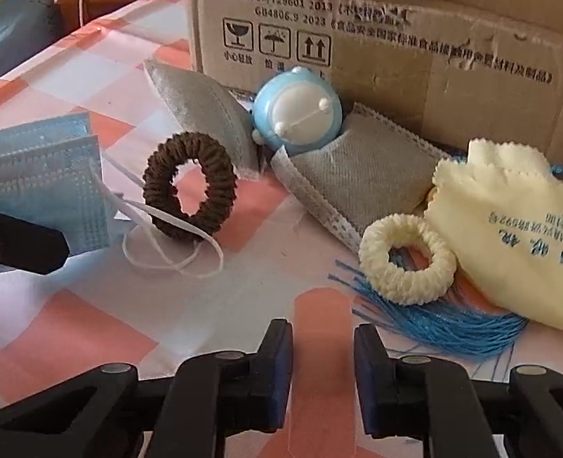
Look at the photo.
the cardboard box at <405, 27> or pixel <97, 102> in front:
cardboard box at <405, 27>
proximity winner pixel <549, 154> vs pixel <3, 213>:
pixel <3, 213>
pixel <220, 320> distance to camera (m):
0.20
